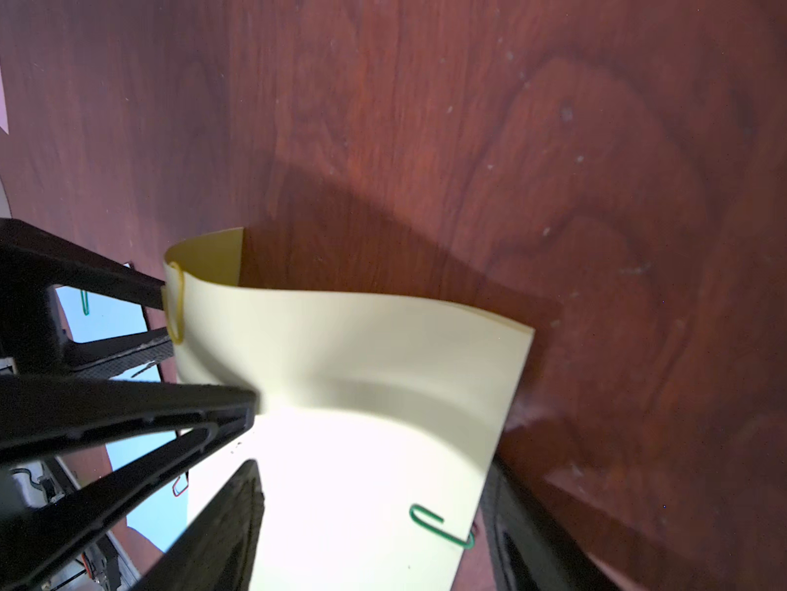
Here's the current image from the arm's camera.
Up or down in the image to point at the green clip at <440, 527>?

Down.

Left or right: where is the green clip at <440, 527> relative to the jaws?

Right.

